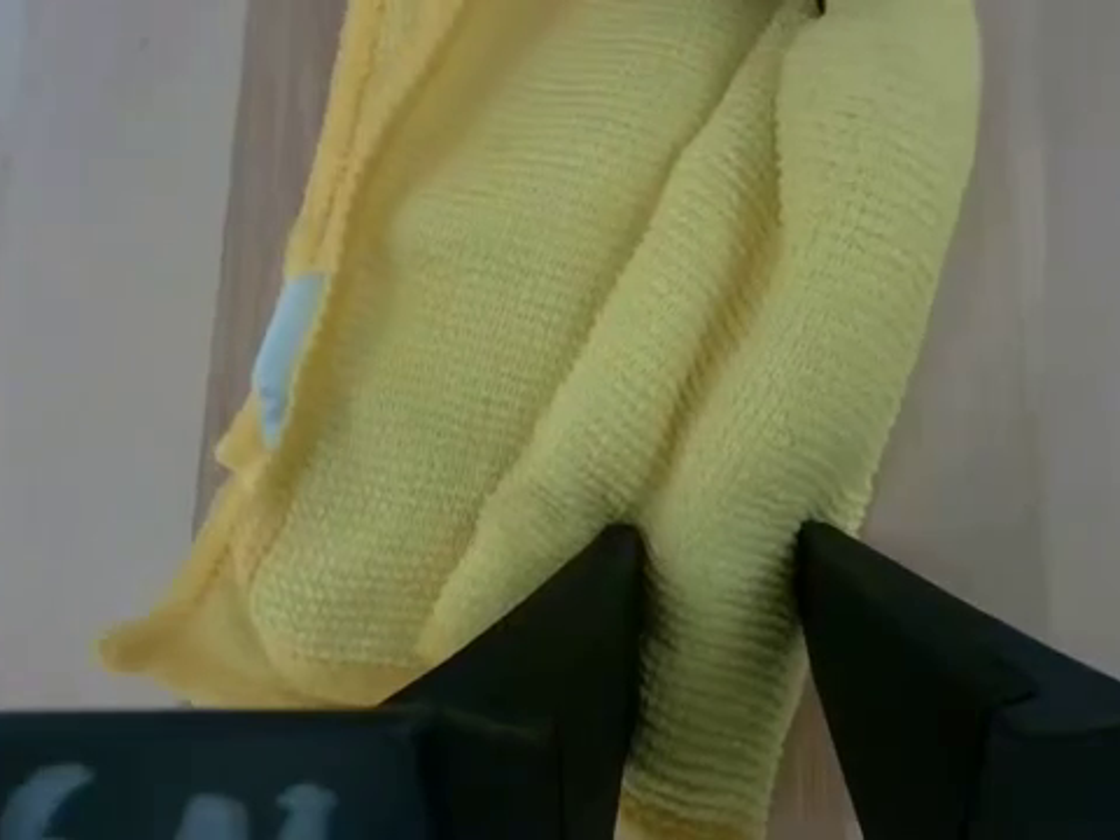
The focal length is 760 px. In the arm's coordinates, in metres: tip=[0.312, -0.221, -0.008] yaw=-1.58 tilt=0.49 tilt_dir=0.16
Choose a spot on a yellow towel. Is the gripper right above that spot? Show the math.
Yellow towel: at (621, 234)
Spot straight below the gripper: (715, 559)
Offset right in the image ≈ -0.013 m
Offset up in the image ≈ 0.049 m
Image right, in the arm's axes = (cos(yaw), sin(yaw)) = (cos(-1.58), sin(-1.58)) = (-0.009, -1.000)
Image up, in the arm's axes = (-sin(yaw), cos(yaw)) = (1.000, -0.009)
Move = offset right × image right + offset up × image up = -0.013 × (-0.009, -1.000) + 0.049 × (1.000, -0.009) = (0.049, 0.013) m
Goal = tip + move = (0.312, -0.221) + (0.049, 0.013) = (0.361, -0.208) m
Distance to move = √(0.049² + 0.013²) = 0.051 m
Lined up (within 0.02 m)? 0.051 ≥ 0.02, so no
